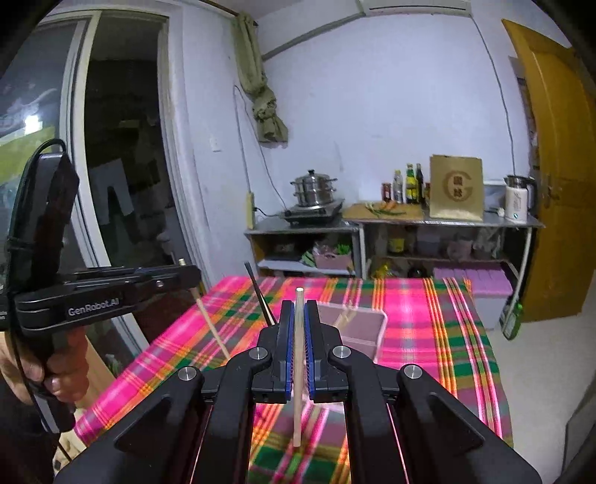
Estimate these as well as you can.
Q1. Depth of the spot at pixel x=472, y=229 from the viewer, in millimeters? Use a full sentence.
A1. From the viewpoint of this photo, the spot at pixel x=472, y=229 is 1161 millimeters away.

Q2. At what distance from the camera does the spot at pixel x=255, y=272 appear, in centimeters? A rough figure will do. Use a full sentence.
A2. The spot at pixel x=255, y=272 appears at a camera distance of 159 centimeters.

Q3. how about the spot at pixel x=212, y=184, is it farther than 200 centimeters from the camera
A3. no

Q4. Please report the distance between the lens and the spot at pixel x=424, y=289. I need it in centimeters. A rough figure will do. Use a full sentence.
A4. The z-distance from the camera to the spot at pixel x=424, y=289 is 53 centimeters.

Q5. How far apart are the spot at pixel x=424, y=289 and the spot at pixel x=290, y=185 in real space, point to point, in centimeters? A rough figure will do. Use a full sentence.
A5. The spot at pixel x=424, y=289 and the spot at pixel x=290, y=185 sit about 141 centimeters from each other.

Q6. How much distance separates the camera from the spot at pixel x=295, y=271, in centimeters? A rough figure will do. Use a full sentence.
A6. Measured from the camera, the spot at pixel x=295, y=271 is 160 centimeters away.

